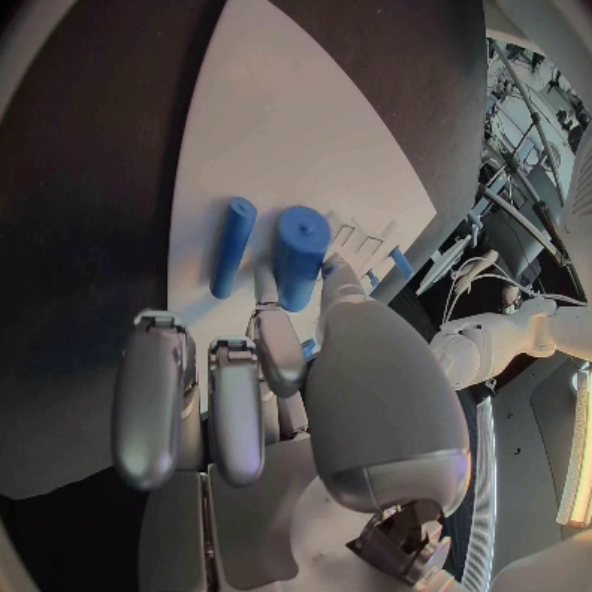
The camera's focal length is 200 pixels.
- Which has the larger distance to the camera, the spot at (x=245, y=266) or the thinner blue rod seen at (x=232, y=245)?
- the spot at (x=245, y=266)
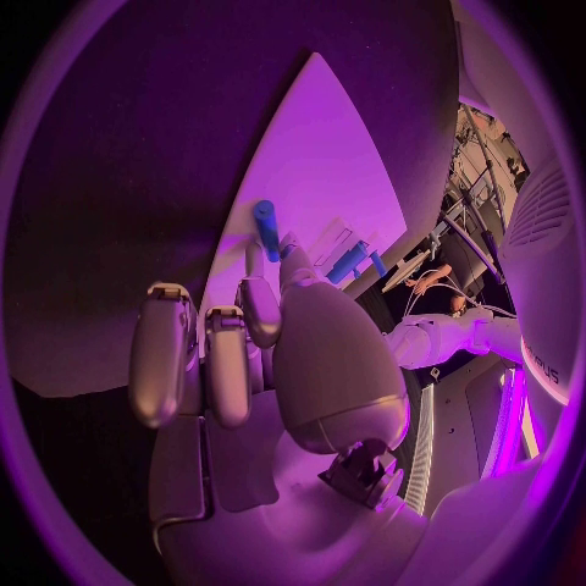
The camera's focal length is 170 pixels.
- Which has the larger distance to the camera, the small blue cylinder seen at (x=267, y=228) or the spot at (x=288, y=122)?
- the small blue cylinder seen at (x=267, y=228)
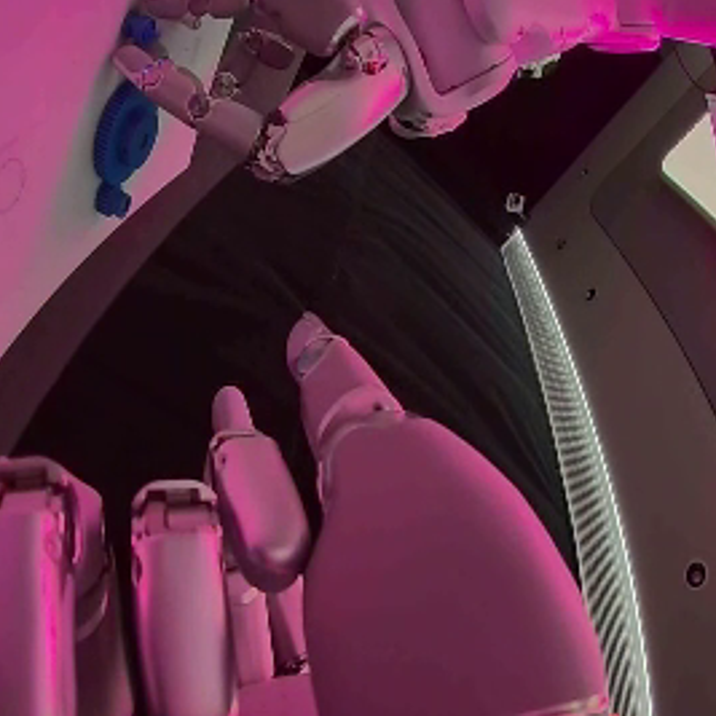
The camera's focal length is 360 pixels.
- Which has the larger distance to the camera, the spot at (x=636, y=457) or the gear seen at (x=127, y=119)?
- the spot at (x=636, y=457)
